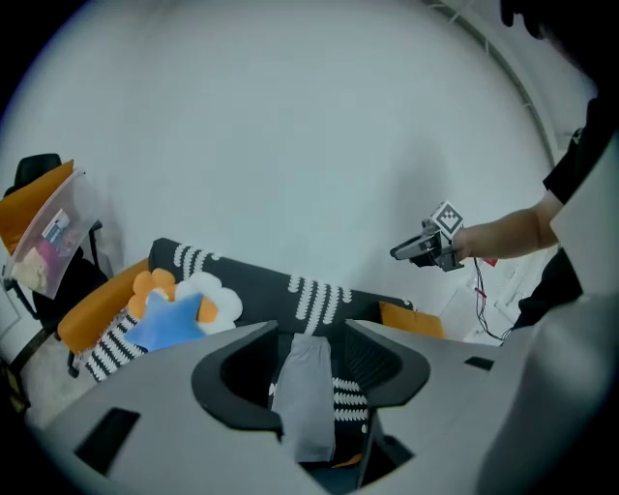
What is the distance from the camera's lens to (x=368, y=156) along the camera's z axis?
50.2 centimetres

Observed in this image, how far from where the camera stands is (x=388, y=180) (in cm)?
53.7

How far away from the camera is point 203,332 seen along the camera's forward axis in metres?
0.46

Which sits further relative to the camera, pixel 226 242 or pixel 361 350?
pixel 226 242

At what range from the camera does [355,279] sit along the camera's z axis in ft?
2.33

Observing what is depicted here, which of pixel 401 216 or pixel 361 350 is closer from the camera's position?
pixel 361 350

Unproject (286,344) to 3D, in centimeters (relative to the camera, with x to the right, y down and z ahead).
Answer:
(-11.7, 45.8, 62.0)

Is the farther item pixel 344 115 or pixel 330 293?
pixel 330 293

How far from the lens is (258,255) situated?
0.65m

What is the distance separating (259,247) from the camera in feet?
2.08

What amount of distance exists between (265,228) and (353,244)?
0.39 meters

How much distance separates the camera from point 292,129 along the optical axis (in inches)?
18.15

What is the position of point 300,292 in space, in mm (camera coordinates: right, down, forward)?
(-51, 201, 655)

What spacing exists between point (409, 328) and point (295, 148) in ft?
2.96

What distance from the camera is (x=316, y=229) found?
610 millimetres

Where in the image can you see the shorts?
[309,397]

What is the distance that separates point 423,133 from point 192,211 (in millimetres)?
1101

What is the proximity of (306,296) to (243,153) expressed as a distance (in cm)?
66.9
